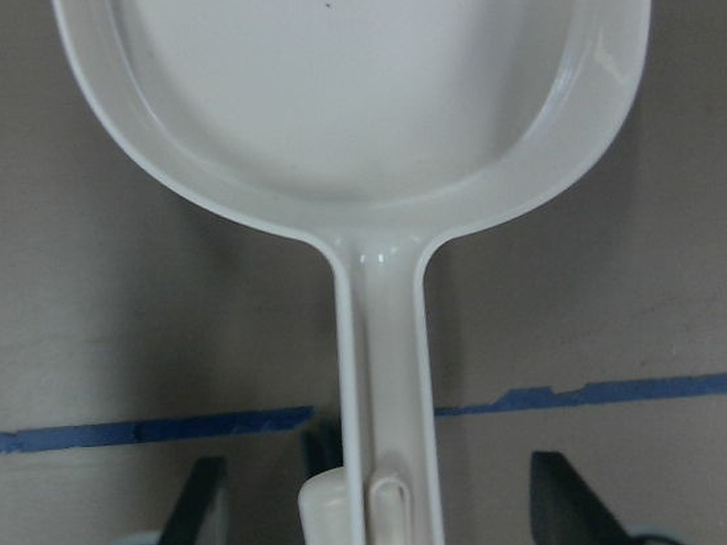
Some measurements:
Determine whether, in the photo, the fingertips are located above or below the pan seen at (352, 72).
Below.
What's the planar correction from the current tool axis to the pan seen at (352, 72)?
Left by 0.3 cm and up by 12.6 cm.
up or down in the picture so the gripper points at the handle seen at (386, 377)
Up.
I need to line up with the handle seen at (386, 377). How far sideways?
Right by 0.6 cm.
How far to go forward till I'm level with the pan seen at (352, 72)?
12.2 cm.
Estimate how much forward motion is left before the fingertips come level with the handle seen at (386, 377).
4.6 cm.
